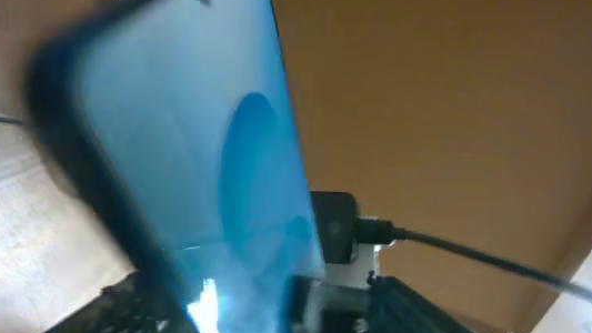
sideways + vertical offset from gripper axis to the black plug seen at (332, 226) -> 0.037 m right, 0.057 m down
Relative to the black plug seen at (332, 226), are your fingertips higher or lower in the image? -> lower
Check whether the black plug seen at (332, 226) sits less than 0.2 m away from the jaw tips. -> yes
